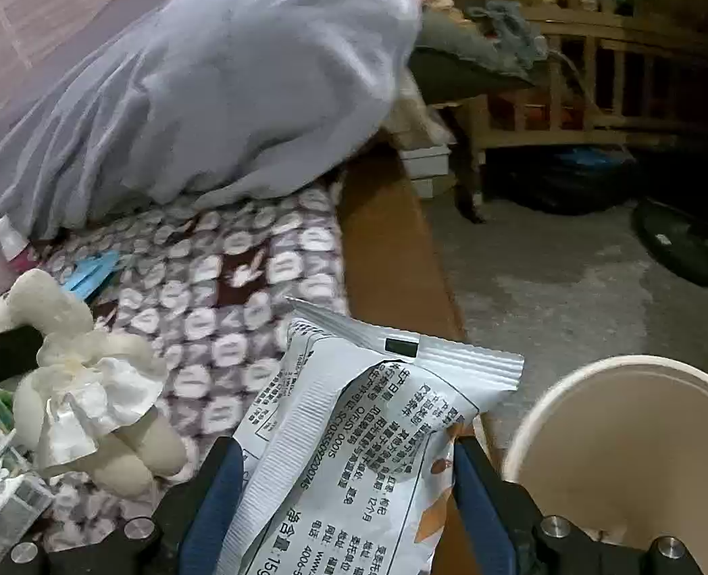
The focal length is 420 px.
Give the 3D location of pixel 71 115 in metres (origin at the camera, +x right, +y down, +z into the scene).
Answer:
(-0.312, -0.207, 0.362)

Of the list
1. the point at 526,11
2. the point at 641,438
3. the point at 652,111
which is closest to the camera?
the point at 641,438

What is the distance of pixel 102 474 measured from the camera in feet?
0.383

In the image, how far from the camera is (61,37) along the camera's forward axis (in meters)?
0.424

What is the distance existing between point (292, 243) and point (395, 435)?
0.743 ft

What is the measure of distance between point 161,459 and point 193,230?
298 millimetres

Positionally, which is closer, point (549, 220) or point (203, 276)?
point (203, 276)

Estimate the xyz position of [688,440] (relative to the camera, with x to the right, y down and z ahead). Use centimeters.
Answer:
(31.5, 12.9, 27.6)

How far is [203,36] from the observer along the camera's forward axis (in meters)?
0.282

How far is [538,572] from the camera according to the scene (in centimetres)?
5.7

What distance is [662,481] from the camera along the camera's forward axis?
31.4 cm

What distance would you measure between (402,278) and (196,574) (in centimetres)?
23.9

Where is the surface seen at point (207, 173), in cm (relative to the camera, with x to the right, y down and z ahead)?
(-13.1, -10.7, 35.4)

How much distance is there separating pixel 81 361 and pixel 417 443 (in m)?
0.126

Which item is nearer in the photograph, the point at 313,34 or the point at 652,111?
the point at 313,34

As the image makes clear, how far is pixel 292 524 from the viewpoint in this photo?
8.8cm

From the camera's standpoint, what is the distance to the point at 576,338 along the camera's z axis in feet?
2.391

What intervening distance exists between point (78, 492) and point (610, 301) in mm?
931

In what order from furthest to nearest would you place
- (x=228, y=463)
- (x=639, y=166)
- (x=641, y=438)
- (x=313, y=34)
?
1. (x=639, y=166)
2. (x=641, y=438)
3. (x=313, y=34)
4. (x=228, y=463)

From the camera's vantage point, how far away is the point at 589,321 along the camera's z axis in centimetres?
74.9

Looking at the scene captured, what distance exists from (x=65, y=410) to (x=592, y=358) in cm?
80.1

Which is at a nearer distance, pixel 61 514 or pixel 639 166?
pixel 61 514

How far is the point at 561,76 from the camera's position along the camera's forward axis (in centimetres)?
76.6
